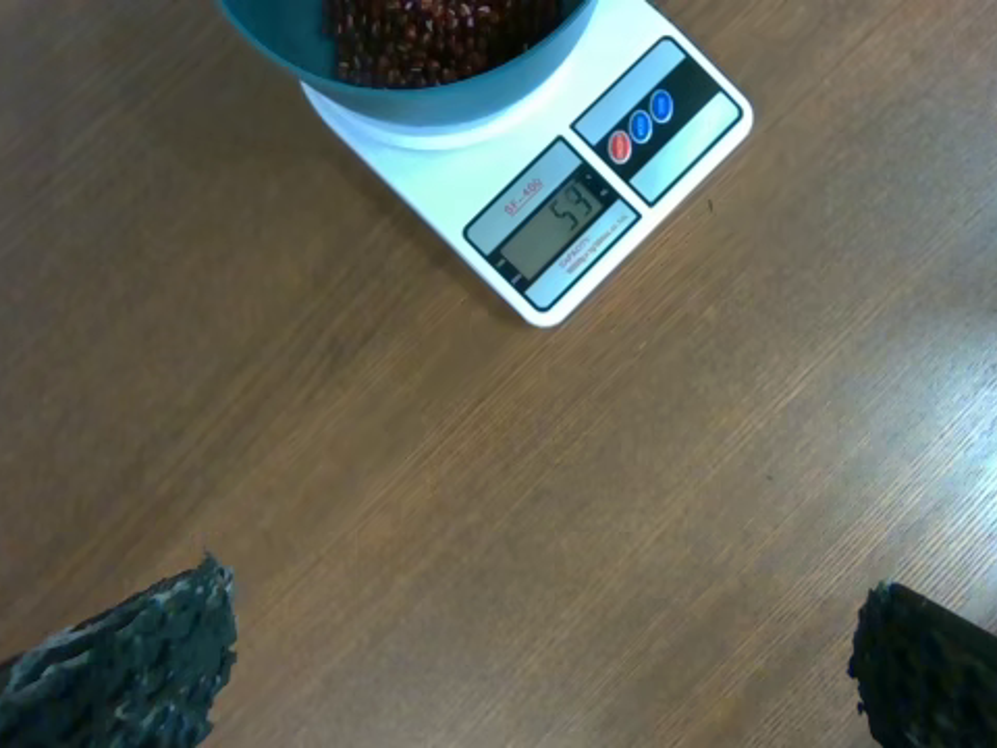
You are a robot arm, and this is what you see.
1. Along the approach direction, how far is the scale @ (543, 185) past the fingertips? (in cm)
25.9 cm
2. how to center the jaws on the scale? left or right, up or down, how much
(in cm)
left 0.6 cm, then up 1.1 cm
